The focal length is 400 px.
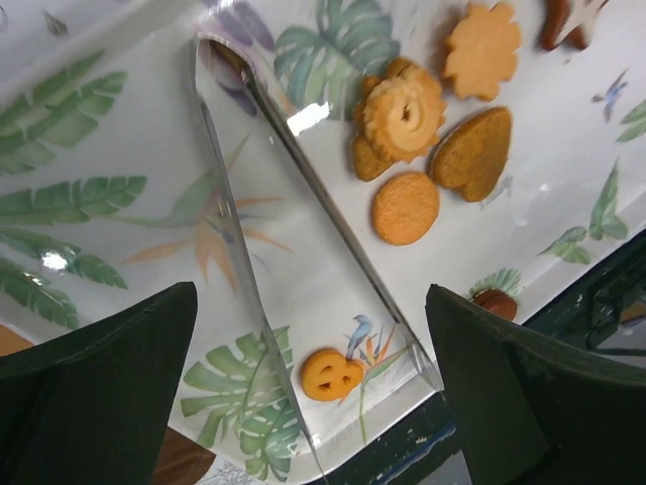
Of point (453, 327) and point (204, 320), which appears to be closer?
point (453, 327)

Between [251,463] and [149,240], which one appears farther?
[251,463]

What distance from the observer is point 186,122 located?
0.16 metres

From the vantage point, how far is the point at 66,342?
3.49 inches

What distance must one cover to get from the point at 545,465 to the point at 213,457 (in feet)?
0.77

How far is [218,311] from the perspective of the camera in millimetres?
207

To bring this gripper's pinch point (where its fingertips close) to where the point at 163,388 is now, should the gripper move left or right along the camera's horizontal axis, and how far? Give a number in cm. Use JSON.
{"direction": "left", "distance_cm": 4.4}

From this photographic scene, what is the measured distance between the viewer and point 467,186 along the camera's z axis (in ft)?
0.72

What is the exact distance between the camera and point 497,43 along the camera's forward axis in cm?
18.2

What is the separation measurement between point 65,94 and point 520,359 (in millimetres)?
162

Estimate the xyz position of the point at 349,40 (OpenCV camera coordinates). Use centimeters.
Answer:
(1.5, -8.8, 16.9)

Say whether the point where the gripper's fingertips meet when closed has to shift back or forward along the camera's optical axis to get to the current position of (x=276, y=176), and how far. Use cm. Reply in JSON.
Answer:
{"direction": "forward", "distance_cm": 3.5}

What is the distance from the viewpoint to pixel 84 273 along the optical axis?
170 mm

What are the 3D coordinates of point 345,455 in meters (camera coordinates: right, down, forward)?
(0.024, 0.164, 0.309)

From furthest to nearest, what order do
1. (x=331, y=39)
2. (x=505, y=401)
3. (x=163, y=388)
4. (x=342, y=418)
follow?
1. (x=342, y=418)
2. (x=331, y=39)
3. (x=163, y=388)
4. (x=505, y=401)

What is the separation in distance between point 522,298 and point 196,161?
0.28m

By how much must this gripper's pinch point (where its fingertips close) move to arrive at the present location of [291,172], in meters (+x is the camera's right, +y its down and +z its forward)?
(-0.010, -0.053, 0.037)

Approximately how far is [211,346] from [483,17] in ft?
0.68

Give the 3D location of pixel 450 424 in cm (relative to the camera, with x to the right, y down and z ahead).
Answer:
(13.6, 17.9, 39.3)

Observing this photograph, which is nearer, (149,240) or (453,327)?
(453,327)

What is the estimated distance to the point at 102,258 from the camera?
17.0 centimetres

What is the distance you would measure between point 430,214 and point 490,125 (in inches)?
2.18

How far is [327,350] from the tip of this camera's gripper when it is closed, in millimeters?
114

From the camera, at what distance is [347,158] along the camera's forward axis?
19.5 centimetres

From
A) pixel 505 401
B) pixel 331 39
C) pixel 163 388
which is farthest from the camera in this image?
pixel 331 39

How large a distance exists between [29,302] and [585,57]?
0.32 m

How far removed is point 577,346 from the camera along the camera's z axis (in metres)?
0.43
